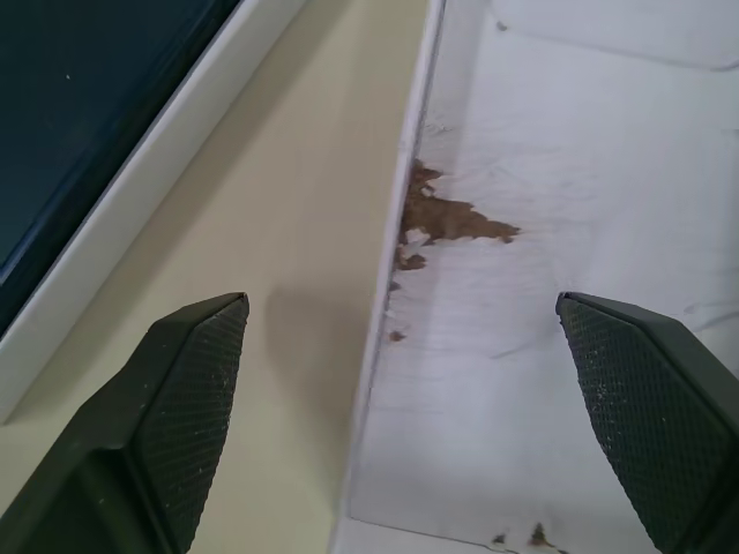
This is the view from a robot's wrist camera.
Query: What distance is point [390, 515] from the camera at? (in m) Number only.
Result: 0.109
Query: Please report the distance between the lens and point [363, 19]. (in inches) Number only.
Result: 4.8
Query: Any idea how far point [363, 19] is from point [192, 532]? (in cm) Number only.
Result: 12.4
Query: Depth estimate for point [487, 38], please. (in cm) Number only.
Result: 11.8
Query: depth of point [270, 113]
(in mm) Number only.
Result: 122
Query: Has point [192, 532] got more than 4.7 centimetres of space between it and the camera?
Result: yes
